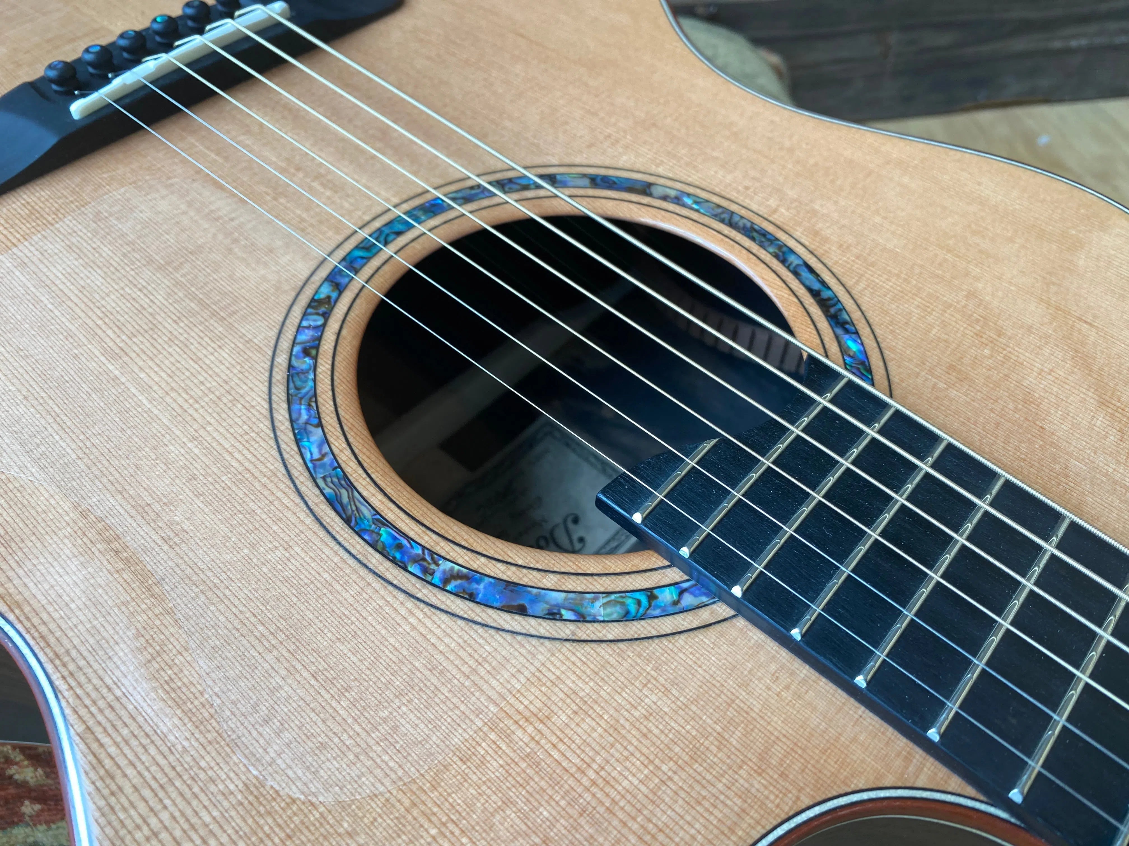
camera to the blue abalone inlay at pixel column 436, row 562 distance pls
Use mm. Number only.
203
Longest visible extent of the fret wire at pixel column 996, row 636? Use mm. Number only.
45
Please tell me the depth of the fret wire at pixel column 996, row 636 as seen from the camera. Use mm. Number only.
187
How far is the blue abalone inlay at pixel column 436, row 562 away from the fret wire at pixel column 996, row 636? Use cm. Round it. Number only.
10
